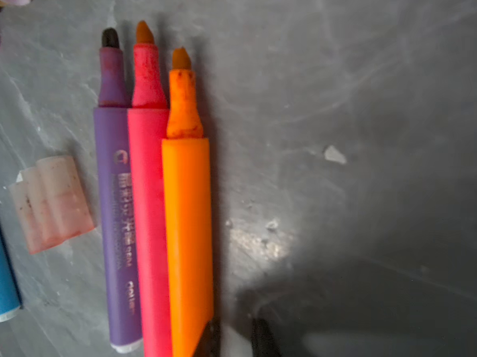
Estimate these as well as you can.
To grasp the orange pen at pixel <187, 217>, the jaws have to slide left.
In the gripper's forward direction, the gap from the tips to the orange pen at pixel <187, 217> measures 1.1 centimeters.
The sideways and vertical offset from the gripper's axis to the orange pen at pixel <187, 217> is 1.4 centimeters to the left and 3.8 centimeters up.
